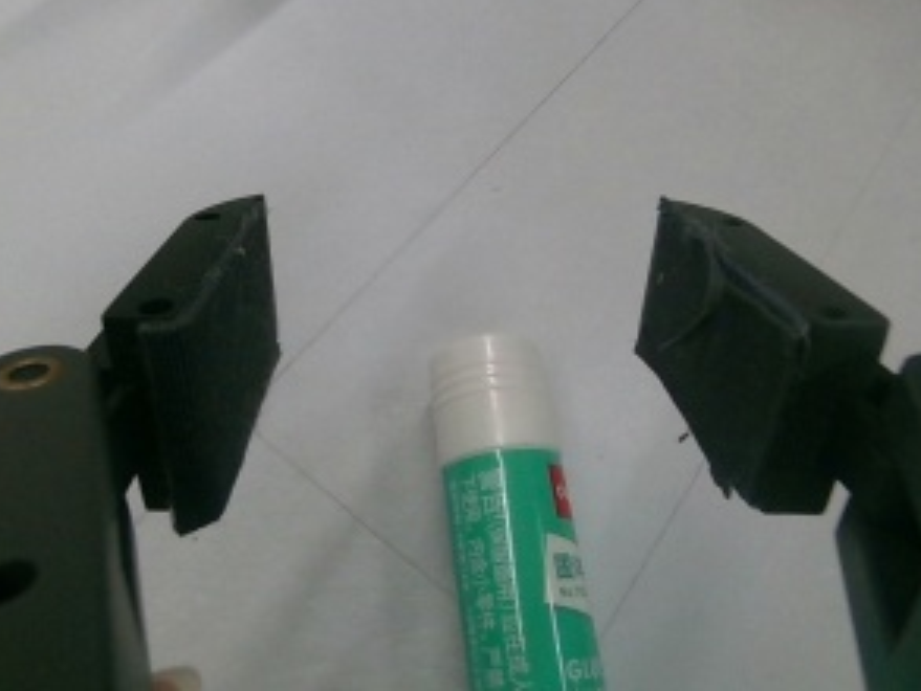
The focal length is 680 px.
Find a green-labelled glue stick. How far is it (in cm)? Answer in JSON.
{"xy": [529, 626], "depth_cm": 11.9}
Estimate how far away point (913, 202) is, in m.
0.195
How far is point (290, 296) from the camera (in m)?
0.179
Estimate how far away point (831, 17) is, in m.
0.233
